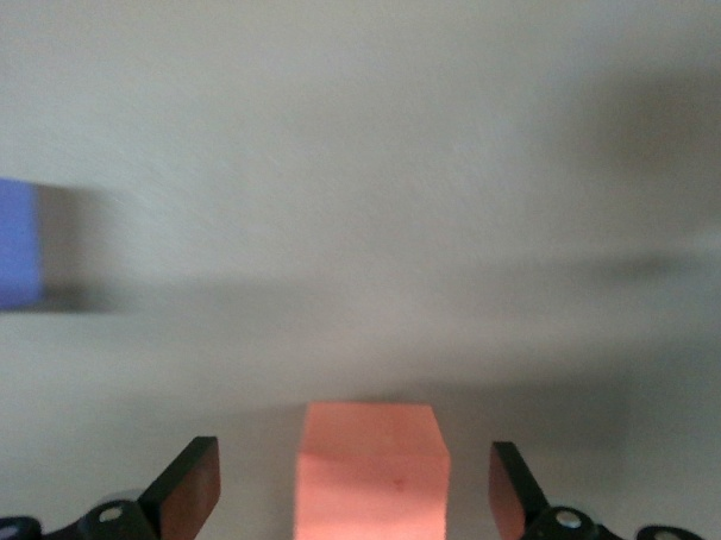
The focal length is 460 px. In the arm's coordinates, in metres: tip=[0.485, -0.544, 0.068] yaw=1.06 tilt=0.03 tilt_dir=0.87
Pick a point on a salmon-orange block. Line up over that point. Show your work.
Salmon-orange block: at (370, 488)
Going straight down, the gripper lands at: (357, 441)
Error right in the picture ≈ 0.005 m
Error up in the picture ≈ -0.015 m
Picture right, in the arm's axes = (cos(yaw), sin(yaw)) = (cos(1.06), sin(1.06)) = (0.489, 0.872)
Picture up, in the arm's axes = (-sin(yaw), cos(yaw)) = (-0.872, 0.489)
Move = error right × picture right + error up × picture up = 0.005 × (0.489, 0.872) + (-0.015) × (-0.872, 0.489) = (0.016, -0.003) m
Goal = tip + move = (0.485, -0.544) + (0.016, -0.003) = (0.501, -0.547) m
Distance to move = √(0.016² + (-0.003)²) = 0.016 m
Lined up to begin with (within 0.02 m)? 0.016 < 0.02, so yes
